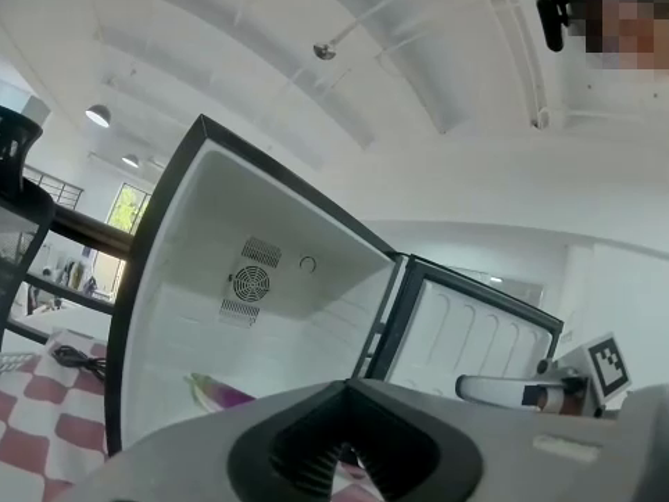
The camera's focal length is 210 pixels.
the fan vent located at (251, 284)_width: 8.3 centimetres
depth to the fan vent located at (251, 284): 46.7 centimetres
